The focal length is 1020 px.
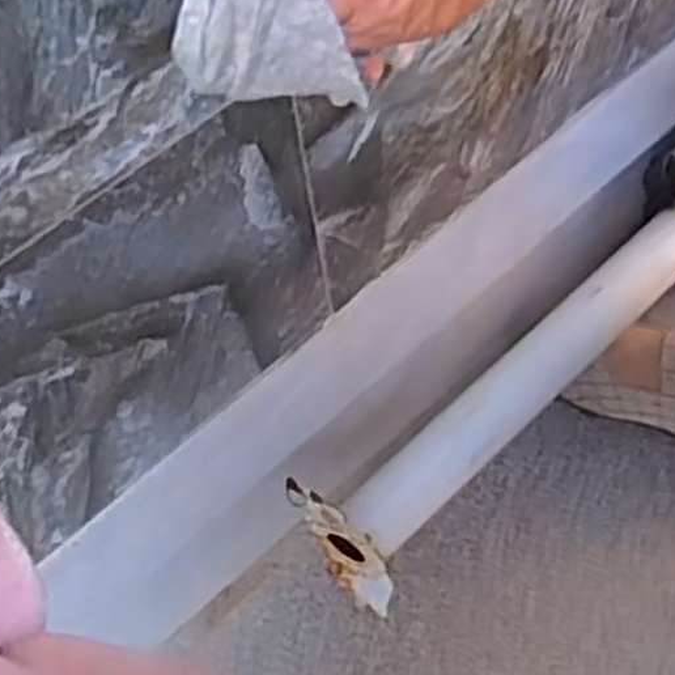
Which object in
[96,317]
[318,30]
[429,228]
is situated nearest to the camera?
[318,30]

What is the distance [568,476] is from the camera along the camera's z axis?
2.681 feet

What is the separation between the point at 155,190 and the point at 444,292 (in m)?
0.322

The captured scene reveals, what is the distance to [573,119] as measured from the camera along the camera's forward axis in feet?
2.674

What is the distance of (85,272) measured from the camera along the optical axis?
51.1 centimetres

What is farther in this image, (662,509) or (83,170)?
(662,509)

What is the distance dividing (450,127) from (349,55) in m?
0.224

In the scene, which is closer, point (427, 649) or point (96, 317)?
point (96, 317)

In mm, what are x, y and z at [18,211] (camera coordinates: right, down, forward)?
(-140, -56, 450)

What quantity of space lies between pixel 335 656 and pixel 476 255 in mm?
316

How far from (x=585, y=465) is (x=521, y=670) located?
0.167 metres

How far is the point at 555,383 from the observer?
0.736 meters

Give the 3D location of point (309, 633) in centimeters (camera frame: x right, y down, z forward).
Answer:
(-2.1, 21.9, 77.6)

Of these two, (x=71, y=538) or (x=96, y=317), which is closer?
(x=96, y=317)

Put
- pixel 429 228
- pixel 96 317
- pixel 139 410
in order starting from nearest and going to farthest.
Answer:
1. pixel 96 317
2. pixel 139 410
3. pixel 429 228

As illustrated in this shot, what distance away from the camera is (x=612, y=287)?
75.5 cm

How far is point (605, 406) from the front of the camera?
799 millimetres

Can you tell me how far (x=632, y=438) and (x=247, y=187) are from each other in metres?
0.421

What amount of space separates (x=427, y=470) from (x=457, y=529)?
11.7 centimetres

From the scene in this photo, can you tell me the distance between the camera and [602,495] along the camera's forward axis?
2.654 ft

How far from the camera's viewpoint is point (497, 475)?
81.7 cm

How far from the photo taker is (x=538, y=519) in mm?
801

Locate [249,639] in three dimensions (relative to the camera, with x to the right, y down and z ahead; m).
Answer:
(-0.065, 0.223, 0.777)
